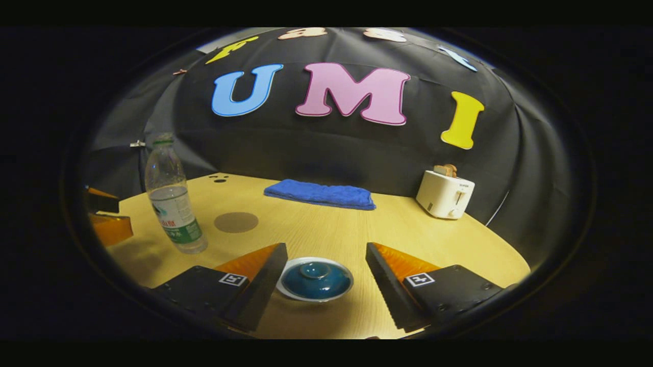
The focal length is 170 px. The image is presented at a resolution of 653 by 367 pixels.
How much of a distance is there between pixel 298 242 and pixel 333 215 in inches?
6.25

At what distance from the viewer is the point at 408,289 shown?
6.2cm

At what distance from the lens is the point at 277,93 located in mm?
506

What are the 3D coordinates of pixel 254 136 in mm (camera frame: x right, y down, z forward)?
(-304, -245, 604)

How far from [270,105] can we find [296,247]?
577mm

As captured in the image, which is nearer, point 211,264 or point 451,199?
point 211,264

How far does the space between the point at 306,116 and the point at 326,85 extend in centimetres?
15.6

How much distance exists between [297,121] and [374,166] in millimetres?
356

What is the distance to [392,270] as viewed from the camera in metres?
0.09

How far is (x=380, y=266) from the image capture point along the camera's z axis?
10.0 centimetres

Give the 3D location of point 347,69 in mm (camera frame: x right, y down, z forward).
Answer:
(71, -481, 433)

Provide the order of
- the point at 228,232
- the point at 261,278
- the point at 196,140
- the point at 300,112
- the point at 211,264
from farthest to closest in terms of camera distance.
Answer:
the point at 196,140 → the point at 300,112 → the point at 228,232 → the point at 211,264 → the point at 261,278

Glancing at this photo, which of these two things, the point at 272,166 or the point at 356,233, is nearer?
the point at 356,233

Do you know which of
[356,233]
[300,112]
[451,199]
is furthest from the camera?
[300,112]

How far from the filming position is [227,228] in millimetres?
289

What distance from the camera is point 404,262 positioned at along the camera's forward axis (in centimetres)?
9.8

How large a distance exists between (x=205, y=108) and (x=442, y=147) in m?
1.11

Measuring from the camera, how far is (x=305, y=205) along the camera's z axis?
47.5cm

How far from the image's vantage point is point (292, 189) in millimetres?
552

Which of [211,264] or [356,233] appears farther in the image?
[356,233]

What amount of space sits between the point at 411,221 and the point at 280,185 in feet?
1.49

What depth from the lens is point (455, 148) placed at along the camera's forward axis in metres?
0.50

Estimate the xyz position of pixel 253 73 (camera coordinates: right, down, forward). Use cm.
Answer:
(-30.7, -54.1, 46.0)
